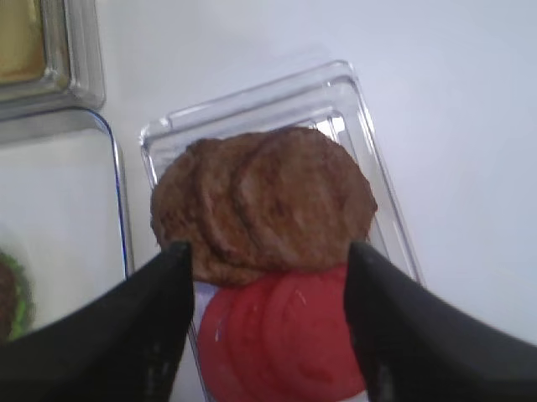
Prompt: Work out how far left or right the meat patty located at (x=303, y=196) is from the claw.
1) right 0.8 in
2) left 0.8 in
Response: 1) right 0.8 in

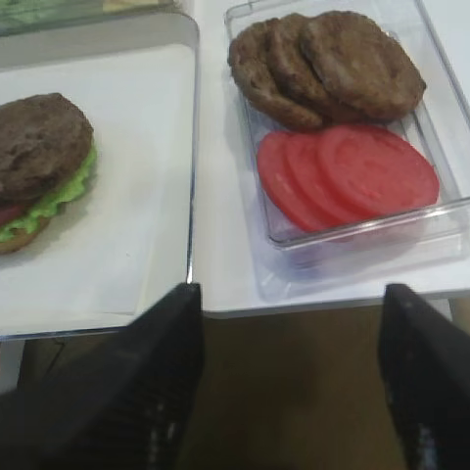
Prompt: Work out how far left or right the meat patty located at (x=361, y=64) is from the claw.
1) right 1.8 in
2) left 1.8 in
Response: 1) right 1.8 in

